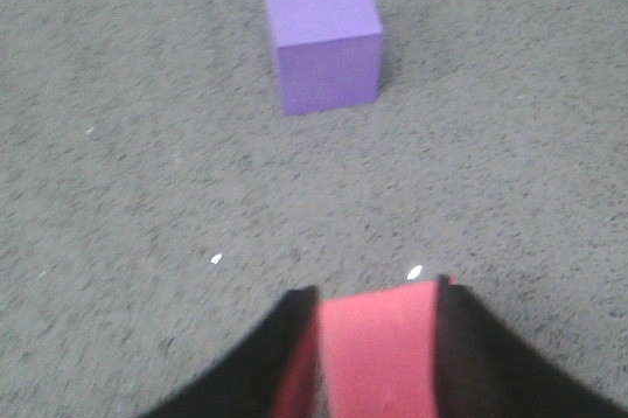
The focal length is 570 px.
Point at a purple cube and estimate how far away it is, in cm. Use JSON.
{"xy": [322, 15], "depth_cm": 32.7}
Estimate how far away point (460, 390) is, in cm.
9.6
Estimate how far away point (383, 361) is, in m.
0.227
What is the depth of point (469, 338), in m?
0.093
